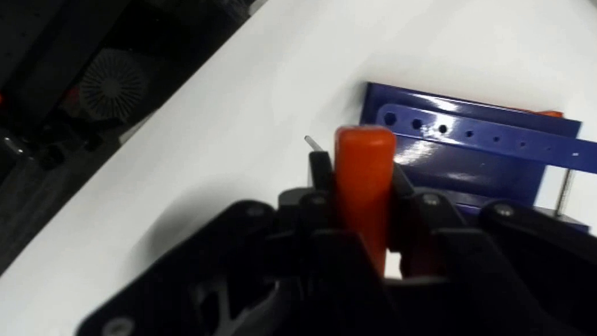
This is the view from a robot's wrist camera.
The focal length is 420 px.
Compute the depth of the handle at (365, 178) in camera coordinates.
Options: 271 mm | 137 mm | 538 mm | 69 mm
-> 137 mm
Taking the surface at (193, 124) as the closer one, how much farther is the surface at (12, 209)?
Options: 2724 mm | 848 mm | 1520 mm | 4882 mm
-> 848 mm
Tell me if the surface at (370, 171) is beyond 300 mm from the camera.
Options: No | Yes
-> No
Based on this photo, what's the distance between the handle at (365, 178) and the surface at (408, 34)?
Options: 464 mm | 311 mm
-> 311 mm
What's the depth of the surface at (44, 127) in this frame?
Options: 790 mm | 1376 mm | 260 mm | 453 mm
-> 453 mm
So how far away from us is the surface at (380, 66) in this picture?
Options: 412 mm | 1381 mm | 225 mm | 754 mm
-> 412 mm
